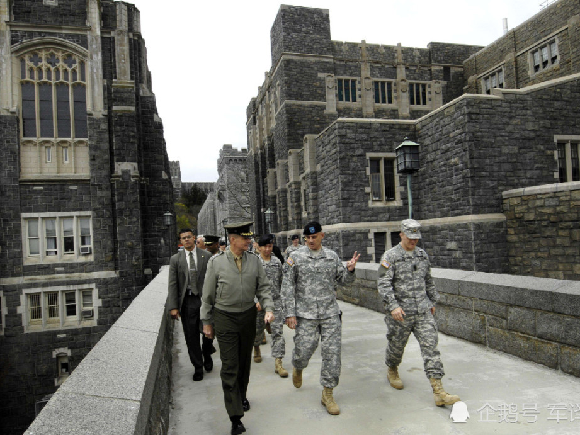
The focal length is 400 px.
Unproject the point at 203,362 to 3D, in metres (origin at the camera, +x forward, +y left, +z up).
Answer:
(5.67, 1.21, -2.03)

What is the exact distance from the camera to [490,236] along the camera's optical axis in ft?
43.9

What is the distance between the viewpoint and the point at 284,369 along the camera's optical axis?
211 inches

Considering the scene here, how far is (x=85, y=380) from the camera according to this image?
2417 mm

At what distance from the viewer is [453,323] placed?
250 inches

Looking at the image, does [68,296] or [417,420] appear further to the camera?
[68,296]

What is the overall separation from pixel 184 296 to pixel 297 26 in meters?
25.2

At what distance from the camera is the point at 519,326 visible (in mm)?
5054

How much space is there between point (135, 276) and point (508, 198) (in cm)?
1595

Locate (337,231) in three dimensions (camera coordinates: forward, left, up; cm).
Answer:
(1672, -198, -57)

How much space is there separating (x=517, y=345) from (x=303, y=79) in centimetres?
2441

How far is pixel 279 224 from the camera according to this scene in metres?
29.2

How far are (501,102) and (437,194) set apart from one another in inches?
146

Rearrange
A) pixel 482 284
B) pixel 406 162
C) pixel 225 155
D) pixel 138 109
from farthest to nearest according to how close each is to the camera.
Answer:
pixel 225 155 > pixel 138 109 > pixel 406 162 > pixel 482 284

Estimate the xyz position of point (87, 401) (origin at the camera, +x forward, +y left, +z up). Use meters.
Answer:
(2.11, 1.06, -0.96)

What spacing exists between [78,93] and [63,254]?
777 cm

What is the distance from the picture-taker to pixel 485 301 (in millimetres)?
5608

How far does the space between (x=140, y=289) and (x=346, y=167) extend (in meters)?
11.1

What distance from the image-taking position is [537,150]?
1407 cm

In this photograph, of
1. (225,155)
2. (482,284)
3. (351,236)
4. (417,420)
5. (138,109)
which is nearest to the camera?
(417,420)

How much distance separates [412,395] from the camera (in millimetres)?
4249

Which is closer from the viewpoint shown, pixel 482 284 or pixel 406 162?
pixel 482 284
